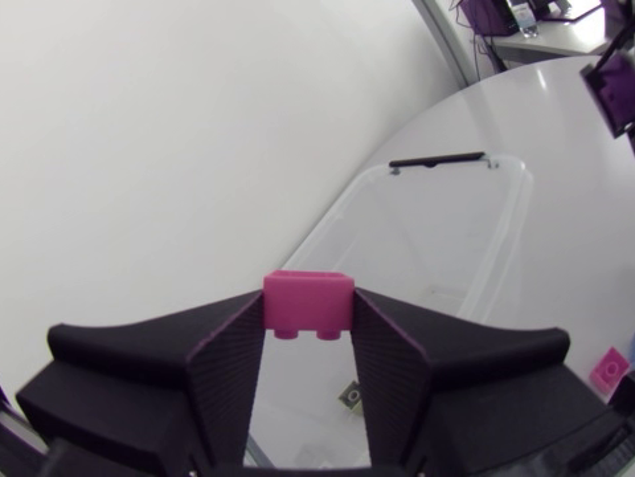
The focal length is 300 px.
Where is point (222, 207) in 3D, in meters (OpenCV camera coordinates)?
(-0.188, -0.061, 0.575)

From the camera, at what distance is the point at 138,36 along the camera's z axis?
1.366 feet

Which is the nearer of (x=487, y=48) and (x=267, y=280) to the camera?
(x=267, y=280)

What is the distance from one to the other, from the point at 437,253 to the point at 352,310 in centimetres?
26.9

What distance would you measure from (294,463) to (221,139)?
56.9cm

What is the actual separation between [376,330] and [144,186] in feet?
1.746

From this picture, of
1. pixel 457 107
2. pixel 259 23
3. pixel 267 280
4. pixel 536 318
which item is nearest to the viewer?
pixel 267 280

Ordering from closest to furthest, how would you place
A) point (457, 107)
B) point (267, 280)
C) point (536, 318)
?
point (267, 280)
point (536, 318)
point (457, 107)

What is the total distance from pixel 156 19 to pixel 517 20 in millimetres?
1166

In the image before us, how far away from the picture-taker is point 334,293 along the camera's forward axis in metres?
0.104

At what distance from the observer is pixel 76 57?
0.347m

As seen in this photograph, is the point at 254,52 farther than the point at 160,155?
Yes

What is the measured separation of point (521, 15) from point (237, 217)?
3.874ft

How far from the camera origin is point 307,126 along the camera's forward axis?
68.2 cm

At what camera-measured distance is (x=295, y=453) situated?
11.93 inches

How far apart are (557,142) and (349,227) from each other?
41.9 cm

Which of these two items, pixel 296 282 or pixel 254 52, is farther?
pixel 254 52

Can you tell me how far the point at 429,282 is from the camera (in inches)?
15.27

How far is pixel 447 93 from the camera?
3.586 feet

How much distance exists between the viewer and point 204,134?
53.7cm

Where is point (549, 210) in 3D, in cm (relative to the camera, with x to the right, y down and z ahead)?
(32.2, -3.2, 32.4)

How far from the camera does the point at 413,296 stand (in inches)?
15.09

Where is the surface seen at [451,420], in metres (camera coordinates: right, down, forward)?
(0.020, 0.028, 0.036)
